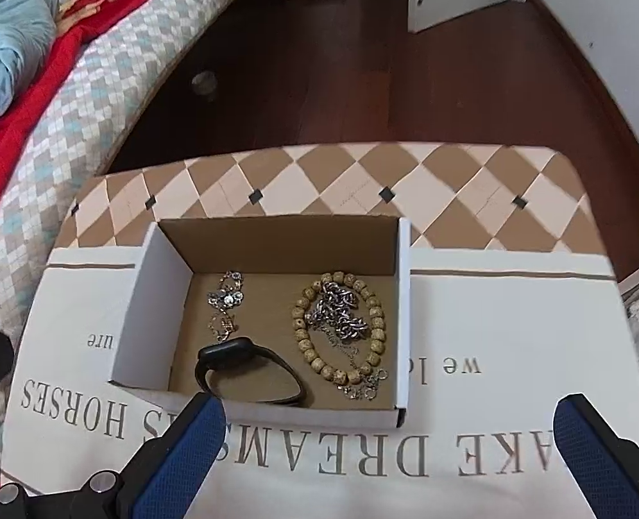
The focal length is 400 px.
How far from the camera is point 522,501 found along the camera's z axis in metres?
0.196

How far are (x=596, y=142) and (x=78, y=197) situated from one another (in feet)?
4.186

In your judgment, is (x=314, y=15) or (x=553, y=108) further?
(x=314, y=15)

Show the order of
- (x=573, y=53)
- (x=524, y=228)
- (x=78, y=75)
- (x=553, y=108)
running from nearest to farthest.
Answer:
(x=524, y=228), (x=78, y=75), (x=553, y=108), (x=573, y=53)

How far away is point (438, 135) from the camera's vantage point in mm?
1018

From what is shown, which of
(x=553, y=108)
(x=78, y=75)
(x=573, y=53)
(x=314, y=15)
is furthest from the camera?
(x=314, y=15)

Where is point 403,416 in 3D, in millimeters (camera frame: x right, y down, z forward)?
(44, 85, 199)

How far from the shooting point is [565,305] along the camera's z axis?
263mm

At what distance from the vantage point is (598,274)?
0.271 meters

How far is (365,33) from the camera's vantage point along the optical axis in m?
1.407

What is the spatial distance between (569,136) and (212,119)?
1114mm

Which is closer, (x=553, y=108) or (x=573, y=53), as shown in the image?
(x=553, y=108)

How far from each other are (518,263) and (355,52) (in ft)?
4.233

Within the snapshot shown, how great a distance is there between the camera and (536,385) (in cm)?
23.6

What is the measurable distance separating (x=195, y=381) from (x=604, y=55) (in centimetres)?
147.4

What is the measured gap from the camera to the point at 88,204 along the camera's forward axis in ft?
1.344

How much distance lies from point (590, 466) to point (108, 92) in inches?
29.15

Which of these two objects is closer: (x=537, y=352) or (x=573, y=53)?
(x=537, y=352)

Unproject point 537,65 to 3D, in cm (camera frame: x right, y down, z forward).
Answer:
(77.5, -74.7, 118.8)

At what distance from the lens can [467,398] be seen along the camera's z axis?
0.242m

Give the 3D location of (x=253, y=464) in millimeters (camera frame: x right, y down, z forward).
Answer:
(-49, 136, 241)

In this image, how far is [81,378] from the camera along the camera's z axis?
294 mm

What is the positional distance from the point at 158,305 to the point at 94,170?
37.5cm
